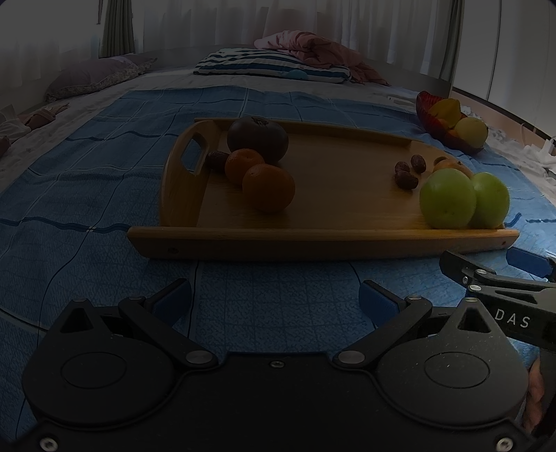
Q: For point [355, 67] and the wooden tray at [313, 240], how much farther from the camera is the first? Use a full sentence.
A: Relative to the wooden tray at [313, 240], point [355, 67] is further back by 1101 millimeters.
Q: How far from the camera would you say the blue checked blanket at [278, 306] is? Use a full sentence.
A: Looking through the camera, the blue checked blanket at [278, 306] is about 151 millimeters away.
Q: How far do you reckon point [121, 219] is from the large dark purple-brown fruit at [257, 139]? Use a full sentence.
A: The large dark purple-brown fruit at [257, 139] lies at a distance from point [121, 219] of about 152 millimeters.
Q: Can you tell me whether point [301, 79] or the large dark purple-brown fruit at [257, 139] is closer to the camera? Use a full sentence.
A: Comparing point [301, 79] with the large dark purple-brown fruit at [257, 139], the nearer to the camera is the large dark purple-brown fruit at [257, 139].
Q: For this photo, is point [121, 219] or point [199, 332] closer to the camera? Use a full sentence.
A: Of point [121, 219] and point [199, 332], the camera is closer to point [199, 332].
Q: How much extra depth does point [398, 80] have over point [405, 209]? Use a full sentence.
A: Relative to point [405, 209], point [398, 80] is further back by 1286 millimeters.
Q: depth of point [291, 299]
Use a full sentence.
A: Point [291, 299] has a depth from the camera of 156 millimeters.
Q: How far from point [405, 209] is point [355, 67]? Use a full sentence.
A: Measured point to point, point [355, 67] and point [405, 209] are 1382 millimeters apart.
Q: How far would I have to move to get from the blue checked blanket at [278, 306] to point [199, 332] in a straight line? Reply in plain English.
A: Straight-line distance, the blue checked blanket at [278, 306] to point [199, 332]: 50 millimeters.
